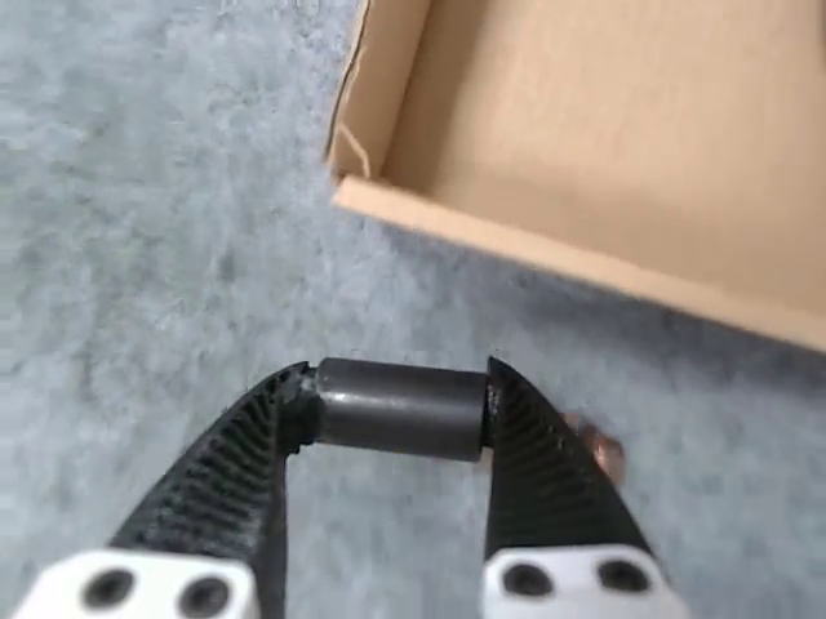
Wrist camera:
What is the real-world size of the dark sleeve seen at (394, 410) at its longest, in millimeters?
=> 32 millimeters
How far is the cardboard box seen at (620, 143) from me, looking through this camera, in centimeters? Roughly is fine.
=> 14 centimeters
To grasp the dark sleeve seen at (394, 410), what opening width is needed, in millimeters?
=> 17 millimeters
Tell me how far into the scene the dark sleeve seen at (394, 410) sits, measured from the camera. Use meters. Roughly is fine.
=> 0.11 meters
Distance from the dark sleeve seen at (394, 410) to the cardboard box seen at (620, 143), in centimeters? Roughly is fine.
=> 9 centimeters
